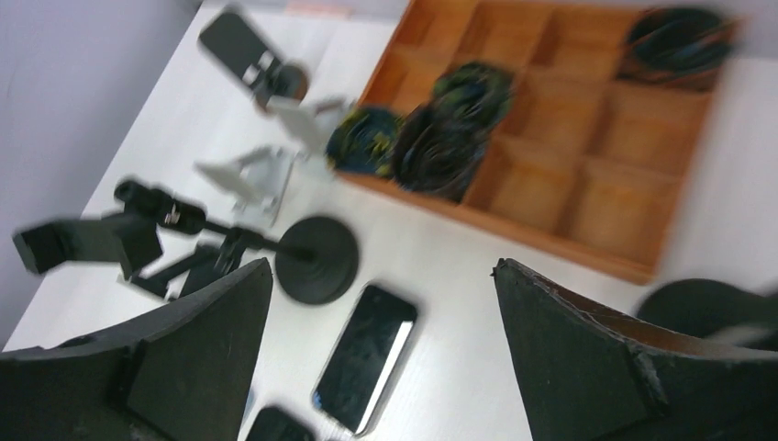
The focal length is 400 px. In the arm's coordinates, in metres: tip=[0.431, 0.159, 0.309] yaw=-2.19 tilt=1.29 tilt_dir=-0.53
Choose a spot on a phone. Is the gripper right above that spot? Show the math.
Phone: pixel (350, 394)
Where the gripper would land: (473, 340)
Error right in the picture ≈ -0.133 m
Error up in the picture ≈ -0.051 m
Picture right, in the arm's axes = (cos(yaw), sin(yaw)) = (cos(-2.19), sin(-2.19)) = (-0.580, -0.814)
Picture up, in the arm's axes = (-sin(yaw), cos(yaw)) = (0.814, -0.580)
Move = error right × picture right + error up × picture up = -0.133 × (-0.580, -0.814) + (-0.051) × (0.814, -0.580) = (0.036, 0.138) m
Goal = tip + move = (0.431, 0.159) + (0.036, 0.138) = (0.467, 0.297) m
Length of the move = √(0.036² + 0.138²) = 0.143 m
Lined up (within 0.02 m)? 0.143 ≥ 0.02, so no
